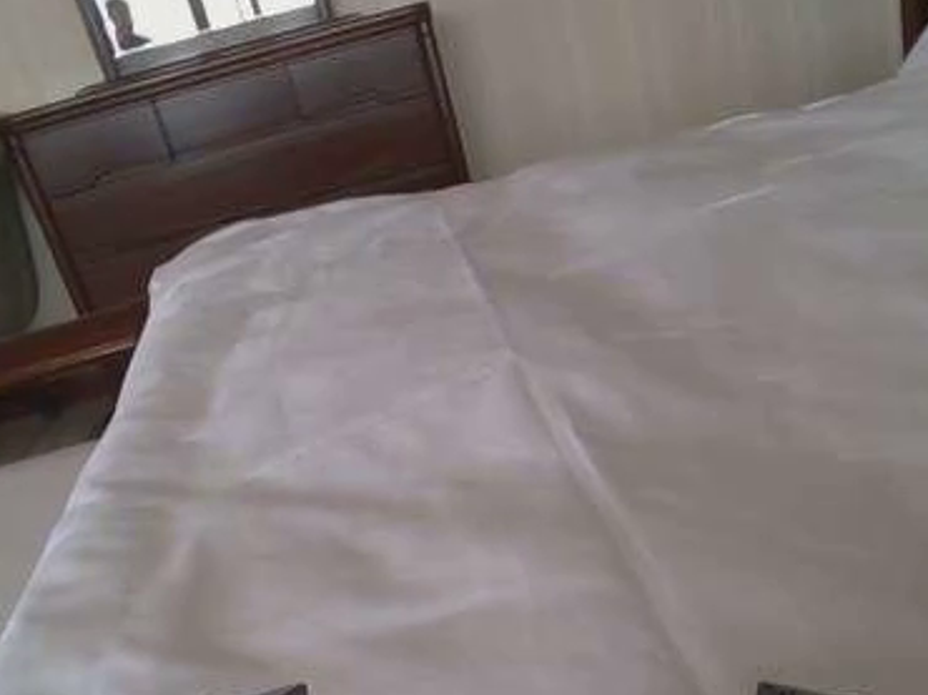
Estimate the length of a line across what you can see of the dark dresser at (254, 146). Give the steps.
True span ~ 113.1 cm
Edges: (41, 218), (446, 83)
Span in pixels = sqrt((446 - 41)**2 + (218 - 83)**2) = 427 px
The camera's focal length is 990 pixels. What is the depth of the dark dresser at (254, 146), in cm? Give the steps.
Distance = focal length * true span / span in pixels = 990 * 113.1 / 427 = 262.2 cm
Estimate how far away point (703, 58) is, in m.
3.180
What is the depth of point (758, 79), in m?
3.230
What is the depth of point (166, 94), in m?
2.537
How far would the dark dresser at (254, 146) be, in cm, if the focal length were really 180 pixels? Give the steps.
Distance = focal length * true span / span in pixels = 180 * 113.1 / 427 = 47.7 cm
